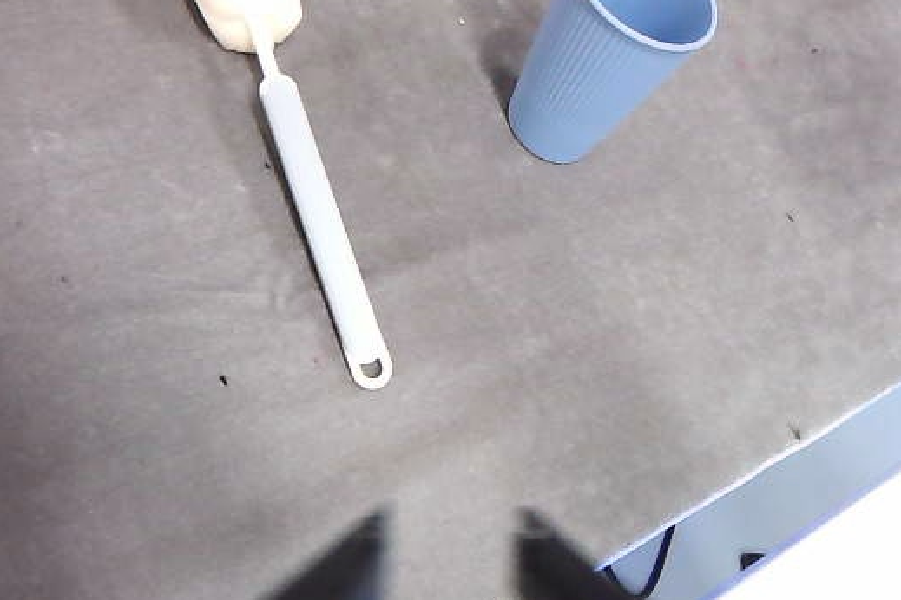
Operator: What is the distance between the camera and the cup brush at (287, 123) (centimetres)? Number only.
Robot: 39.0
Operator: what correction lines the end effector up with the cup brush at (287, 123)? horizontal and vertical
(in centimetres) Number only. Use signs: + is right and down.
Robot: [-8.1, -5.2]
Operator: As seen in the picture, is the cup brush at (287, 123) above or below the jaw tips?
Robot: above
